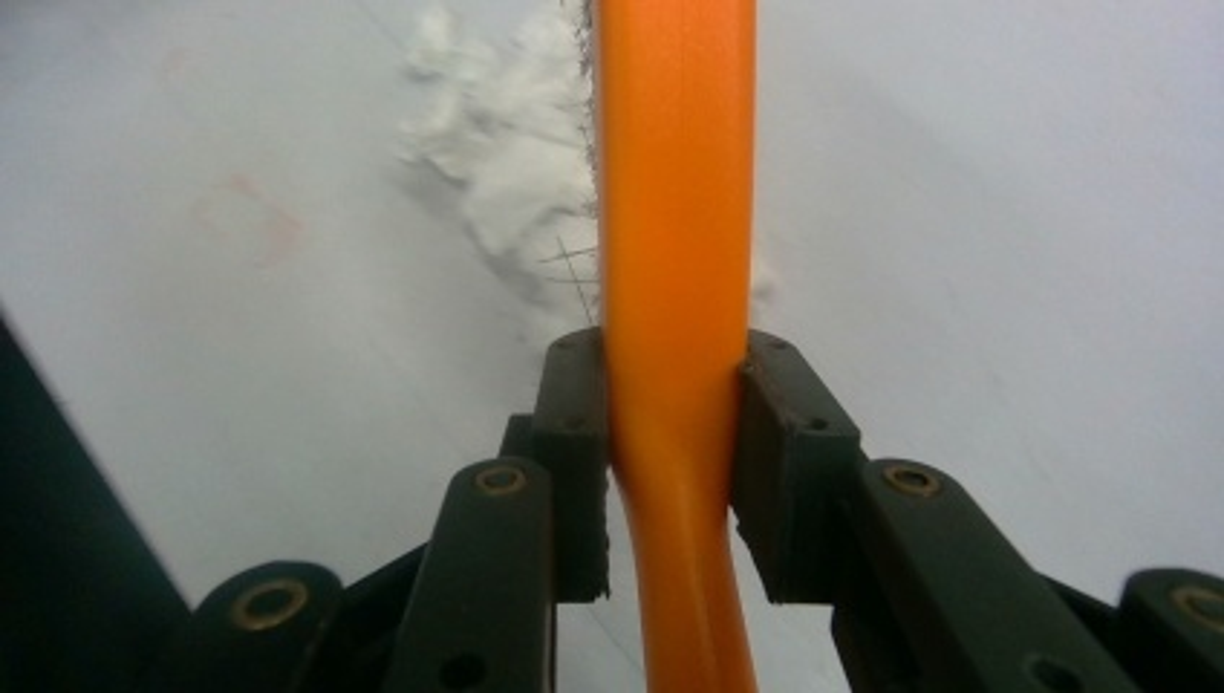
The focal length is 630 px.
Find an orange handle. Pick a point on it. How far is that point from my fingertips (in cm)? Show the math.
Where the fingertips would meet: at (660, 382), depth: about 11.2 cm
Orange handle: at (676, 44), depth: about 8.1 cm
Ahead = object depth - fingertip depth = 8.1 - 11.2 = -3.1 cm
Right of the fingertips: about 0.0 cm
Down from the fingertips: about -4.6 cm
Total distance = sqrt(ahead^2 + right^2 + down^2) = sqrt((-3.1)^2 + 0.0^2 + (-4.6)^2) = 5.5 cm
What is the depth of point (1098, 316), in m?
0.232
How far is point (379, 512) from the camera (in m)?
0.227
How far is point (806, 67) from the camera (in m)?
0.265
